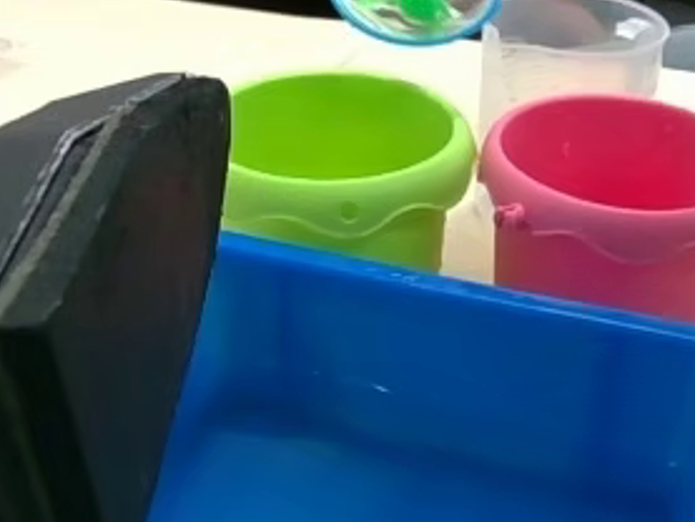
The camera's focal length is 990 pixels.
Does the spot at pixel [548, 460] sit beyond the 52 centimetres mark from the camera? no
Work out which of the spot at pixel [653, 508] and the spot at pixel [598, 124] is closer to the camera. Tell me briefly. The spot at pixel [653, 508], I think.
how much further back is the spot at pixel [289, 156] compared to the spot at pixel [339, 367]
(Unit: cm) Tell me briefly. It's 7.8 centimetres deeper.
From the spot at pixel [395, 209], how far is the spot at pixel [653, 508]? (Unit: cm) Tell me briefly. Somewhere around 13.5 centimetres.
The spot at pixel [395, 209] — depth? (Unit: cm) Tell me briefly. About 35.9 centimetres.
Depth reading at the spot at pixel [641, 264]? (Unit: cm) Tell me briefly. 34.8 centimetres.
